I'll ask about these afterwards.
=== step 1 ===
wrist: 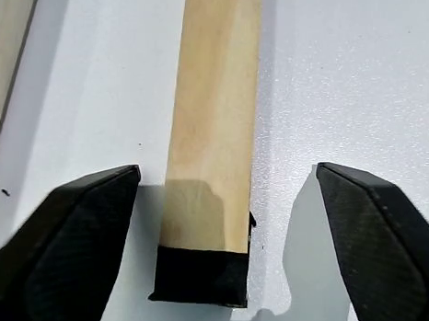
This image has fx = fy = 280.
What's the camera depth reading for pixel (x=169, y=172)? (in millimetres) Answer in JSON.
{"estimate_mm": 94}

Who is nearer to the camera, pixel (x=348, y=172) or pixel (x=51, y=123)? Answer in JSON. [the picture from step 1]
{"estimate": "pixel (x=348, y=172)"}

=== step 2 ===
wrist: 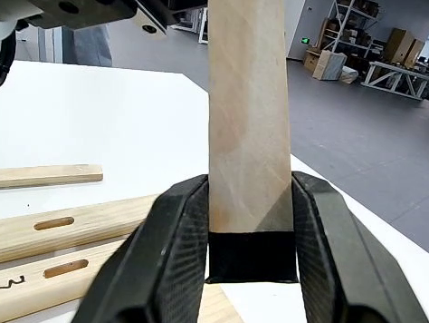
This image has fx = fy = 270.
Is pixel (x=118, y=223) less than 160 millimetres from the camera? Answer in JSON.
{"estimate": false}

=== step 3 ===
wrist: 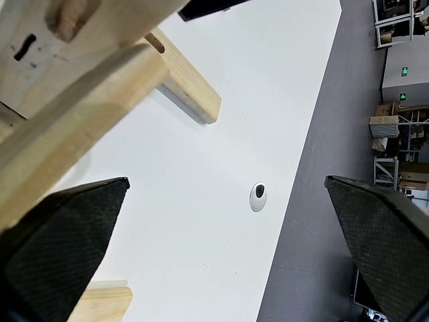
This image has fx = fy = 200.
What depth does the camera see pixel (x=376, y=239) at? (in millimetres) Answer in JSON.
{"estimate_mm": 65}

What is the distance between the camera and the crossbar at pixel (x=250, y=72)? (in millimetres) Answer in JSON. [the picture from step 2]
{"estimate_mm": 100}

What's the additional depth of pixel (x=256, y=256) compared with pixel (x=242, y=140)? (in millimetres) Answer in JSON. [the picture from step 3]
{"estimate_mm": 59}

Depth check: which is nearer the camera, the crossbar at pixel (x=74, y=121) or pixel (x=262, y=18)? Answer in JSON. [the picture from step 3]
{"estimate": "crossbar at pixel (x=74, y=121)"}

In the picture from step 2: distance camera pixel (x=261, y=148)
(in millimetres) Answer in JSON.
{"estimate_mm": 95}

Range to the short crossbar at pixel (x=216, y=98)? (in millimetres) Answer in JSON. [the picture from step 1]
{"estimate_mm": 97}

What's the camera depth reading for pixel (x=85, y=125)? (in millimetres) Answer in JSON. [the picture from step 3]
{"estimate_mm": 61}

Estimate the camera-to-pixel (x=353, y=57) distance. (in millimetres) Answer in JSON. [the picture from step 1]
{"estimate_mm": 114}

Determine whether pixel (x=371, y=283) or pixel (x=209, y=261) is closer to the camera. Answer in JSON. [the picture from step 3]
{"estimate": "pixel (x=371, y=283)"}

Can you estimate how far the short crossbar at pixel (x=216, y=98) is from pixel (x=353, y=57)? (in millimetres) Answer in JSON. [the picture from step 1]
{"estimate_mm": 63}

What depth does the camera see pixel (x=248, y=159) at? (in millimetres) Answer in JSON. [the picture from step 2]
{"estimate_mm": 95}

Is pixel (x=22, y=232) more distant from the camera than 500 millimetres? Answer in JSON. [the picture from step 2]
{"estimate": false}

